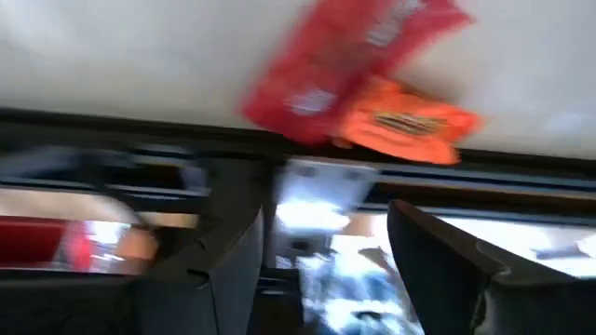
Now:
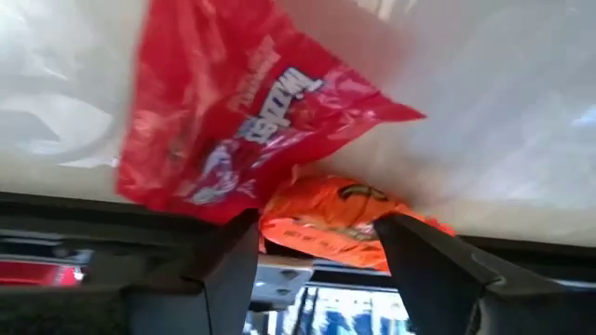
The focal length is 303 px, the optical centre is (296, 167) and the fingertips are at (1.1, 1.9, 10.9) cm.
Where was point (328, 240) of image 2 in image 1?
[392, 137]
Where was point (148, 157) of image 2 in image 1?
[288, 70]
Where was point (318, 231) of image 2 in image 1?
[385, 129]
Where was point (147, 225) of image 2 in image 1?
[248, 142]
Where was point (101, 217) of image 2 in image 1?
[217, 137]
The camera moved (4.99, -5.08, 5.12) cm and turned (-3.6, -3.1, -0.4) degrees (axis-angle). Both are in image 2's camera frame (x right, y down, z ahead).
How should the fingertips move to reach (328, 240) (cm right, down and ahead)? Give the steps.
In image 1: (392, 137)
Lens distortion: small
Without the rotation = (392, 137) rotated by (3.6, 3.1, 0.4) degrees = (412, 118)
Parallax in y = 118 - 240 = -122 px
Pixels from centre = 118 - 167 = -49 px
Depth = (focal length * move down - pixels from centre * move ahead) / parallax = (303 * (-5.08) - (-49) * 5.12) / (-122) = (-1539.24 - (-250.88)) / (-122) = -1288.36 / (-122) = 10.6 cm
Right of the camera = (x - centre x) * depth / focal length = (328 - 296) * 10.6 / 303 = 1.1 cm
Down from the camera = (y - centre y) * depth / focal length = (240 - 167) * 10.6 / 303 = 2.6 cm
From the fingertips = (right, down, depth) - fingertips = (1.1, 2.6, 10.6) - (1.1, 1.9, 10.9) = (0.0, 0.7, -0.3) cm
Between the fingers? yes
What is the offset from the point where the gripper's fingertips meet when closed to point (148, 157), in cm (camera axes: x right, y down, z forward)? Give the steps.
In image 1: (288, 70)
Lens distortion: small
Without the rotation = (288, 70) rotated by (3.6, 3.1, 0.4) degrees = (305, 49)
Parallax in x = 305 - 148 = 157 px
Pixels from centre = 305 - 296 = 9 px
Depth = (focal length * move right - pixels from centre * move ahead) / parallax = (303 * 4.99 - 9 * 5.12) / 157 = (1511.97 - 46.08) / 157 = 1465.89 / 157 = 9.3 cm
Right of the camera = (x - centre x) * depth / focal length = (148 - 296) * 9.3 / 303 = -4.5 cm
Down from the camera = (y - centre y) * depth / focal length = (157 - 167) * 9.3 / 303 = -0.3 cm
From the fingertips = (right, down, depth) - fingertips = (-4.5, -0.3, 9.3) - (1.1, 1.9, 10.9) = (-5.6, -2.2, -1.6) cm
Between the fingers? no
